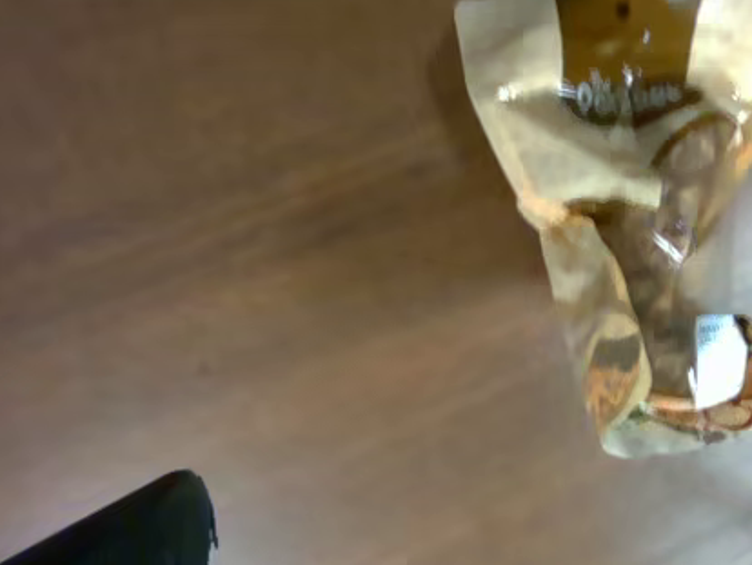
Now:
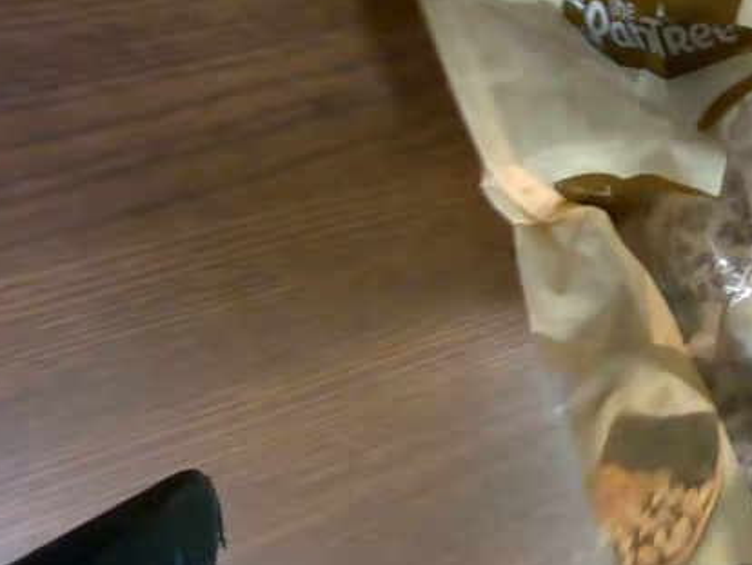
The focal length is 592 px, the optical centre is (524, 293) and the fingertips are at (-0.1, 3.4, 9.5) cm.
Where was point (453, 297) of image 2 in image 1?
[504, 279]
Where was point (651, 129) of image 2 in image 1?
[613, 172]
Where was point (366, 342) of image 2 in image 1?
[451, 310]
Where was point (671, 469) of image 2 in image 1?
[618, 364]
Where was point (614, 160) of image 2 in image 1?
[594, 190]
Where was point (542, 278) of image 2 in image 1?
[558, 264]
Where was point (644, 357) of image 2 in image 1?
[612, 307]
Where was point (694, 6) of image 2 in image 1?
[655, 73]
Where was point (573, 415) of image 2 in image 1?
[576, 345]
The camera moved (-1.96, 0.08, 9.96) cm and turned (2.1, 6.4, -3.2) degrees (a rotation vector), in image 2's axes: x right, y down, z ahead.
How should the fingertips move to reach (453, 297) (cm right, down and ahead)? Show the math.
Match in image 1: (504, 279)
Lens distortion: small, but the point shifts too little to triangulate reliably
Estimated depth ≈ 18.6 cm
Right of the camera = (x - centre x) × depth / focal length = (453 - 524) × 18.6 / 592 = -2.2 cm
Down from the camera = (y - centre y) × depth / focal length = (297 - 293) × 18.6 / 592 = 0.1 cm
Offset = (right, down, depth) - fingertips = (-2.2, 0.1, 18.6) - (-0.1, 3.4, 9.5) = (-2.1, -3.3, 9.1) cm
Between the fingers? no
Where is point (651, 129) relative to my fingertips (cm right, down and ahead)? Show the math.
Match in image 1: (613, 172)
Lens distortion: small
With the camera's turn undone = (613, 172) rotated by (-2.1, -6.4, 3.2) degrees = (552, 199)
Shift in x = 552 - 651 = -99 px
Pixels from centre = 552 - 524 = 28 px
Depth = (focal length × move right - pixels from centre × move ahead) / shift = (592 × (-1.96) - 28 × 9.96) / (-99) = (-1160.32 - 278.88) / (-99) = -1439.2 / (-99) = 14.5 cm
Right of the camera = (x - centre x) × depth / focal length = (651 - 524) × 14.5 / 592 = 3.1 cm
Down from the camera = (y - centre y) × depth / focal length = (129 - 293) × 14.5 / 592 = -4.0 cm
Offset = (right, down, depth) - fingertips = (3.1, -4.0, 14.5) - (-0.1, 3.4, 9.5) = (3.2, -7.4, 5.0) cm
Between the fingers? no
